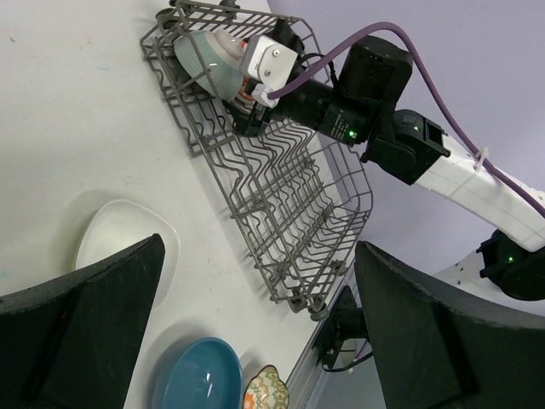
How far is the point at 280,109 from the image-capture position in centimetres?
41.0

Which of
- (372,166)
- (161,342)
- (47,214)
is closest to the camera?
(47,214)

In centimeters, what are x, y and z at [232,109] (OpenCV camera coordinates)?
(-5.3, -13.3, 45.8)

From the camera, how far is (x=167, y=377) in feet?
1.10

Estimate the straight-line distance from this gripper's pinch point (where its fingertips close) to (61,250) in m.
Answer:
0.25

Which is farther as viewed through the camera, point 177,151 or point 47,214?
point 177,151

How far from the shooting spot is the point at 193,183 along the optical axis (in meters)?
0.47

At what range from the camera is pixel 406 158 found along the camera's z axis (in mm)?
384

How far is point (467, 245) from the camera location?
0.81m

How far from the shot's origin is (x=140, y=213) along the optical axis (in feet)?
1.24

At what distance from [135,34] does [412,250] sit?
2.612 ft

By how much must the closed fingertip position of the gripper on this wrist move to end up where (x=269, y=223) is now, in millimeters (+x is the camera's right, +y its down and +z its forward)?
(3, 12, 441)

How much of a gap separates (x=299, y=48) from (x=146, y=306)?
0.39m

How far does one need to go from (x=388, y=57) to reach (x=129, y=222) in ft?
1.07

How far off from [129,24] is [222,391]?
0.48 meters

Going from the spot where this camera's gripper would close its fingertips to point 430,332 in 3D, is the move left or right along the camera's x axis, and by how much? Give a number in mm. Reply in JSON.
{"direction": "right", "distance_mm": 43}

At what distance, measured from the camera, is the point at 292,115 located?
0.41m

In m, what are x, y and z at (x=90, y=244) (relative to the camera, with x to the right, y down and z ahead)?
(-0.182, 0.038, 0.334)

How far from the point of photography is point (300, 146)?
72.9 cm

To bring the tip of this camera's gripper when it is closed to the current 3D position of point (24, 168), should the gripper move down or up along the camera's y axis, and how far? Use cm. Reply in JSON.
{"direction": "up", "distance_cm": 5.3}

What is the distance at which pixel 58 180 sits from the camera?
322mm

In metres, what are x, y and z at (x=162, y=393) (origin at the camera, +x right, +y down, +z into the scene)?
(-0.109, 0.187, 0.331)

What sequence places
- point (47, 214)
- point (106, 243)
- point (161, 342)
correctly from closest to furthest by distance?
point (47, 214), point (106, 243), point (161, 342)

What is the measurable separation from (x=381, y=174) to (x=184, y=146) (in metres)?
0.54

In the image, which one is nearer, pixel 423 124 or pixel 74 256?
pixel 74 256

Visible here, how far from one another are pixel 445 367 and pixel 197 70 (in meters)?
0.45

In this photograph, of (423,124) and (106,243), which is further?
(423,124)
